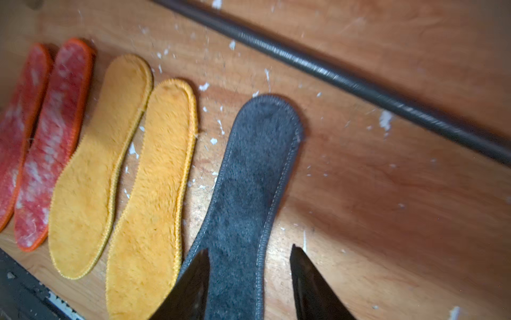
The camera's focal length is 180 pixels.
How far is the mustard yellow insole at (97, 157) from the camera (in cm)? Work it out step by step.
Physical size ~ 23.9 cm
Endpoints: (63, 276), (127, 55)
Apparent size = sqrt((127 - 63)**2 + (276 - 55)**2) = 230 px
Depth = focal length * physical size / apparent size = 180 * 23.9 / 230 = 18.7 cm
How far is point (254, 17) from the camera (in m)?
0.163
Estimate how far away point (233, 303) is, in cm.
15.7
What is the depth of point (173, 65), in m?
0.181
